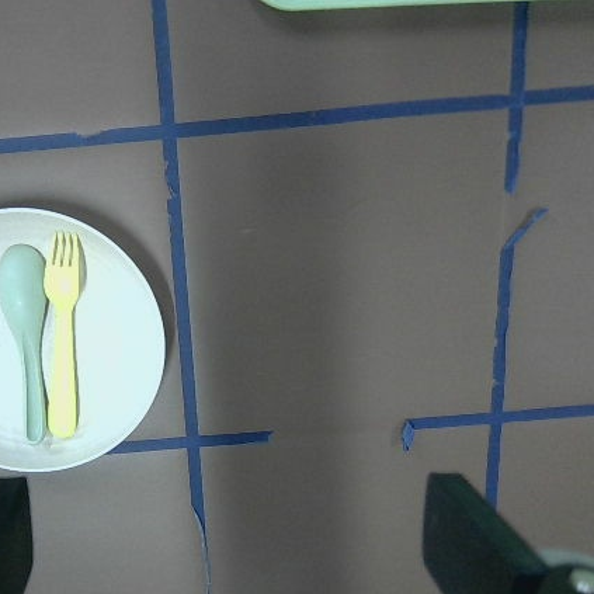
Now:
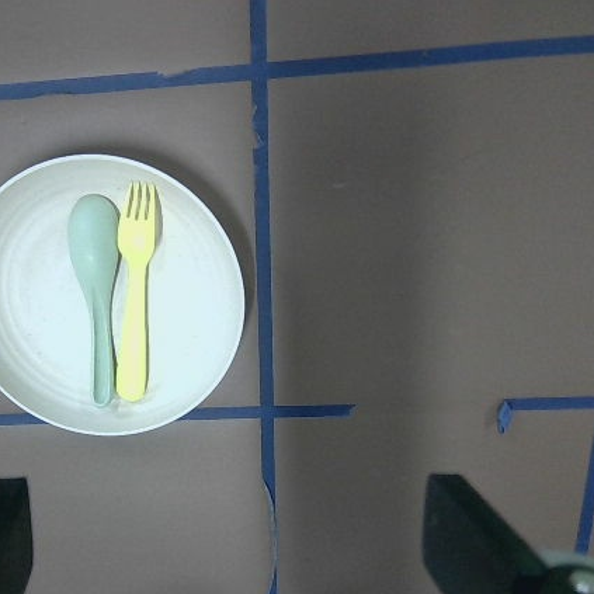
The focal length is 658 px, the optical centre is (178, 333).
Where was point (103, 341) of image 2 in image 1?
[34, 382]
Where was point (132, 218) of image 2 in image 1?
[57, 265]
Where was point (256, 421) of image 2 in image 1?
[182, 452]
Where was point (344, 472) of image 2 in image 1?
[268, 496]
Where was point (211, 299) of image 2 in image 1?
[135, 338]
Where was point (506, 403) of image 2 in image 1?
[408, 423]
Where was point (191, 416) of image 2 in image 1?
[120, 449]
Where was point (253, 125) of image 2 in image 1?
[165, 179]
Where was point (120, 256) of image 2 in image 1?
[47, 300]
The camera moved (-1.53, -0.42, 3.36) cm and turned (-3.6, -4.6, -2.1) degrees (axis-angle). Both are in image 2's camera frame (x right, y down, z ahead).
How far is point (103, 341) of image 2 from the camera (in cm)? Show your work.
Match in image 1: (34, 382)
Lens distortion: small
Corrected for the turn = (34, 382) rotated by (3.6, 4.6, 2.1) degrees = (88, 336)
Parallax in x = 88 - 103 = -15 px
Pixels from centre = 88 - 178 = -90 px
Depth = (focal length × move right - pixels from centre × move ahead) / parallax = (658 × (-1.53) - (-90) × 3.36) / (-15) = (-1006.74 - (-302.4)) / (-15) = -704.34 / (-15) = 47.0 cm
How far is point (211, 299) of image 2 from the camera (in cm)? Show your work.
Match in image 1: (135, 338)
Lens distortion: small
Corrected for the turn = (135, 338) rotated by (3.6, 4.6, 2.1) degrees = (188, 296)
Parallax in x = 188 - 211 = -23 px
Pixels from centre = 188 - 178 = 10 px
Depth = (focal length × move right - pixels from centre × move ahead) / parallax = (658 × (-1.53) - 10 × 3.36) / (-23) = (-1006.74 - 33.6) / (-23) = -1040.34 / (-23) = 45.2 cm
